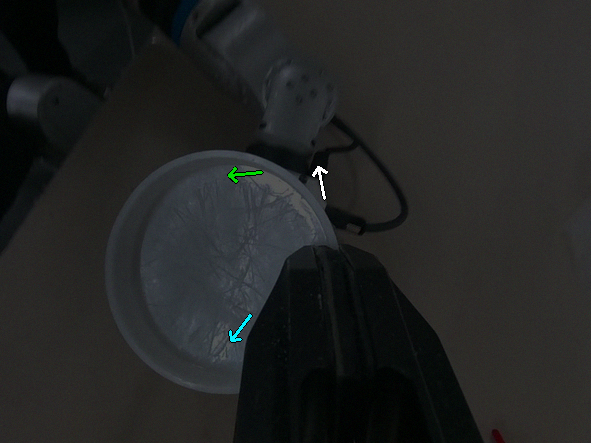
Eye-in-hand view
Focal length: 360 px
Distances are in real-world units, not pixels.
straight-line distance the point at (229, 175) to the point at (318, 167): 164 mm
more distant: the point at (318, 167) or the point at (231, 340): The point at (318, 167)
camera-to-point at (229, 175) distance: 108 mm
